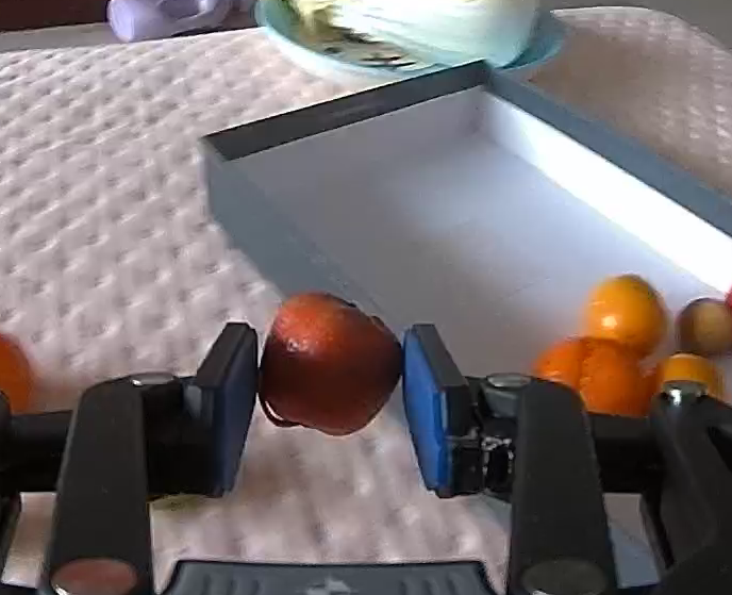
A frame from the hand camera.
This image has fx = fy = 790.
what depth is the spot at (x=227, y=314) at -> About 12.6 inches.
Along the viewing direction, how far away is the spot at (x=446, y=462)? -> About 4.5 inches.
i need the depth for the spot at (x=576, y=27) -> About 23.3 inches.
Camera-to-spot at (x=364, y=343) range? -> About 6.2 inches.
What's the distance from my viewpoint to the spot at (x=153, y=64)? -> About 19.0 inches.
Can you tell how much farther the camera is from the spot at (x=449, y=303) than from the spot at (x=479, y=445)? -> About 8.5 inches.
